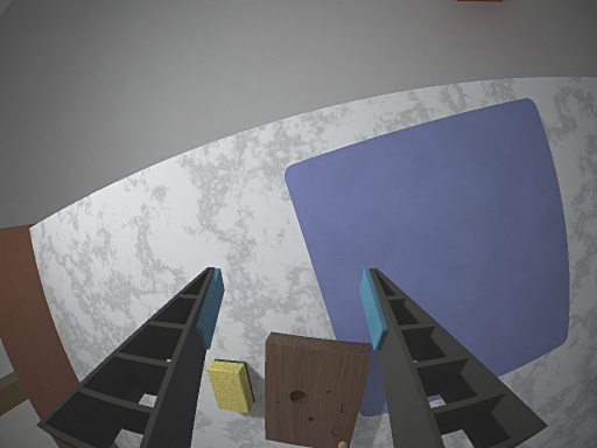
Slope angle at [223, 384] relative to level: 0°
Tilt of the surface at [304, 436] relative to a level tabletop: 0°
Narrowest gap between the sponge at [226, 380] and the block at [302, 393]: 3 cm
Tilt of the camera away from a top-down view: 12°
